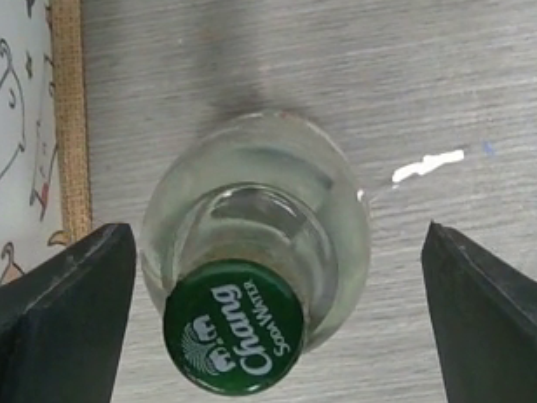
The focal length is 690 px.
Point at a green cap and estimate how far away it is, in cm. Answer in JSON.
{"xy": [232, 313], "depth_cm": 12.5}
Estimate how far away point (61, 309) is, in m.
0.104
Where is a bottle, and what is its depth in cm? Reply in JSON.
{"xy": [255, 229], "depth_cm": 14.2}
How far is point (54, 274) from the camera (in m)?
0.112
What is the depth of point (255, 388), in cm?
12.7
